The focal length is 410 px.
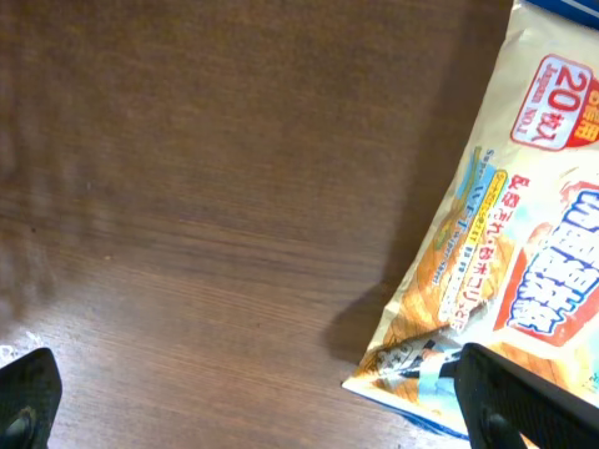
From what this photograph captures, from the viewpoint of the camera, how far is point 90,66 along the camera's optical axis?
0.22 metres

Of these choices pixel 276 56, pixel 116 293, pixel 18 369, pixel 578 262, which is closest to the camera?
pixel 18 369

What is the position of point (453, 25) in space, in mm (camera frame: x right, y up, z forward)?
(78, 102, 215)

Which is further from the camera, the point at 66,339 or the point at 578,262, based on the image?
the point at 66,339

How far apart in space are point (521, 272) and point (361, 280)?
8.1 cm

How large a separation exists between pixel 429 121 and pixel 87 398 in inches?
11.12

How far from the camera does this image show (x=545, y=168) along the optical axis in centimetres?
19.0

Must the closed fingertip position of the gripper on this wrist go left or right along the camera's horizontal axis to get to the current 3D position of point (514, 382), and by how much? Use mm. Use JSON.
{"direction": "right", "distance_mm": 51}

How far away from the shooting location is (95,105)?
0.742 ft

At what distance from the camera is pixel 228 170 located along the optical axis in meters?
0.23

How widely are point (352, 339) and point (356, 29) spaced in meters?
0.18

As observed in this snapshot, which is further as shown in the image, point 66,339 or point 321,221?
point 66,339

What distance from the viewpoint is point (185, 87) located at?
0.22 meters

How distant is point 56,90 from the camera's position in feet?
0.74

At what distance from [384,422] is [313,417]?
4.5cm

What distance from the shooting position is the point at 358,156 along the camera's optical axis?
22.9 centimetres

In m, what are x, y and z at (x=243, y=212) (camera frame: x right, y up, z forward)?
(-0.033, 0.007, 0.237)

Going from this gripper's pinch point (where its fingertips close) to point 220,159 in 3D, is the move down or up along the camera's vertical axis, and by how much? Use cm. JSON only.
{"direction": "up", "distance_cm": 7.2}

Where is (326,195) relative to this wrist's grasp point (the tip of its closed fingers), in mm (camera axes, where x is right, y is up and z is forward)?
(25, 51, 139)

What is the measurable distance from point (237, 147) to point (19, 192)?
0.14 meters

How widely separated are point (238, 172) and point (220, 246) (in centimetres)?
4.6

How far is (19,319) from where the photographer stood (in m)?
0.26

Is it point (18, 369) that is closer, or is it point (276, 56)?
point (18, 369)

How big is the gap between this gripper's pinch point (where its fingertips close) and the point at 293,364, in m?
0.17

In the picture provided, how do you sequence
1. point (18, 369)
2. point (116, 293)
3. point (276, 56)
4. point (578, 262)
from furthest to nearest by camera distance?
1. point (116, 293)
2. point (276, 56)
3. point (578, 262)
4. point (18, 369)

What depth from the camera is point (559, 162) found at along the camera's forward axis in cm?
18.8

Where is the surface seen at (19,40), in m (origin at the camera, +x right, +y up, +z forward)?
(-0.163, 0.107, 0.219)
